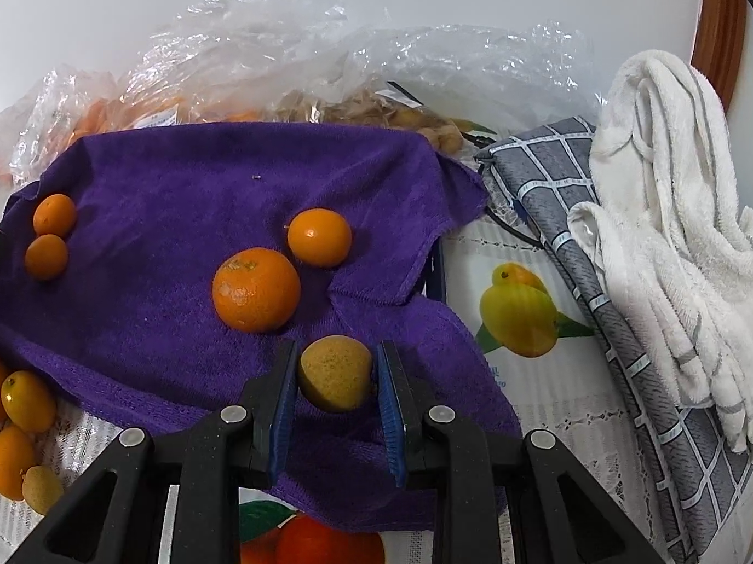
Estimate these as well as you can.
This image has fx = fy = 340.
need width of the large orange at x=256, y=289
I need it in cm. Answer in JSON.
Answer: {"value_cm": 4.0}
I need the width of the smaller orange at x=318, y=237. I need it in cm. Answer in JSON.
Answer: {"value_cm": 3.4}
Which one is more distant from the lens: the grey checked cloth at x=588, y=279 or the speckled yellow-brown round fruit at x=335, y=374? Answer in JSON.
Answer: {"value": "grey checked cloth"}
